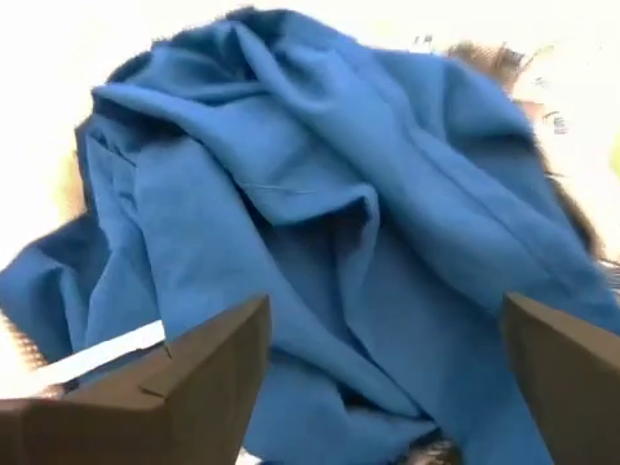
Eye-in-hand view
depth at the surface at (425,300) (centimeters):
15
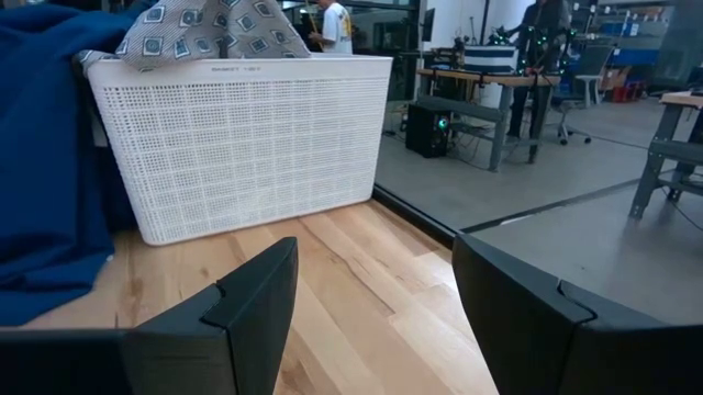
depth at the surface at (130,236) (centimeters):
47
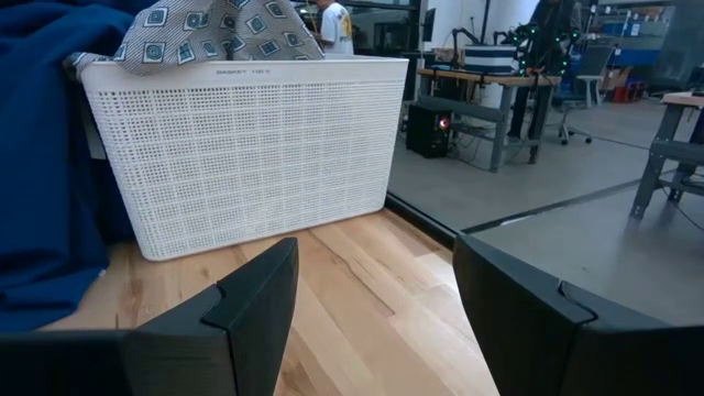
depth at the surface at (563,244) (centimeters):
214
